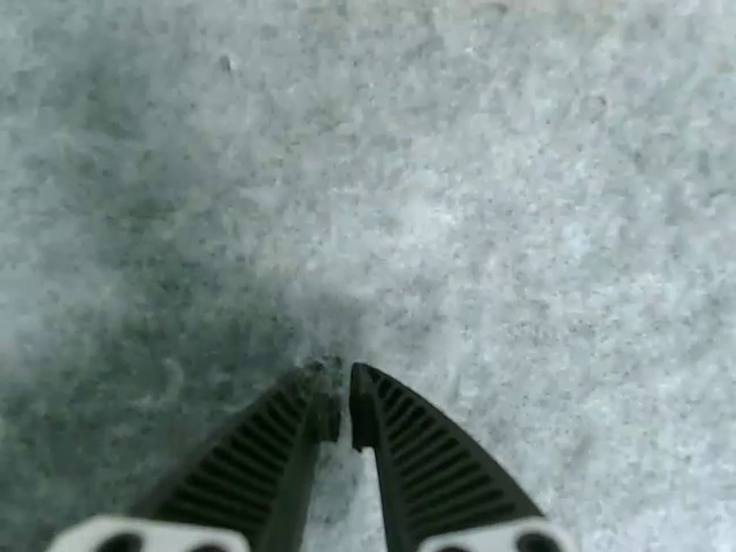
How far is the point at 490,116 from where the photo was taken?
5.82 inches

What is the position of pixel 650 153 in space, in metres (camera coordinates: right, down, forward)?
(0.075, -0.035, 0.146)

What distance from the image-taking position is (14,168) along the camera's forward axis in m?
0.142

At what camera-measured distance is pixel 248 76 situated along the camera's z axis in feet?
0.488

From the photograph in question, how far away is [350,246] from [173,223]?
4.8cm

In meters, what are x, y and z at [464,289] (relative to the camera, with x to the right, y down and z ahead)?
(0.022, 0.003, 0.139)

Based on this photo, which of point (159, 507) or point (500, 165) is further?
point (500, 165)

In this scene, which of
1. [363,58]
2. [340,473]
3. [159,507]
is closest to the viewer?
[159,507]

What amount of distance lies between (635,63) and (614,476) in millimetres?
115

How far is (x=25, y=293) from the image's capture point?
13.7 centimetres

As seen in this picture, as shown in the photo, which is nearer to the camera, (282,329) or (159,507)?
(159,507)

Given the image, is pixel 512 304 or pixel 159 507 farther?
pixel 512 304

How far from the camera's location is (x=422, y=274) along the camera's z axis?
0.457 ft

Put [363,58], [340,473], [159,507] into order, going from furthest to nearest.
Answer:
[363,58], [340,473], [159,507]

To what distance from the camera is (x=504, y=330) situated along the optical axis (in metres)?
0.137

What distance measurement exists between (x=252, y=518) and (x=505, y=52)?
5.39 inches

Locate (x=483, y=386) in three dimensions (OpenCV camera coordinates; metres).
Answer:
(0.026, 0.029, 0.135)

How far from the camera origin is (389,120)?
14.7 centimetres

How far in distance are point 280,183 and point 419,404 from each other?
0.238ft

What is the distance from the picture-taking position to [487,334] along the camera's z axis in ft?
0.449

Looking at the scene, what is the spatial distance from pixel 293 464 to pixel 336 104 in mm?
99

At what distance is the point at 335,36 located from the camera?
152mm

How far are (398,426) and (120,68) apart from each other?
127 millimetres
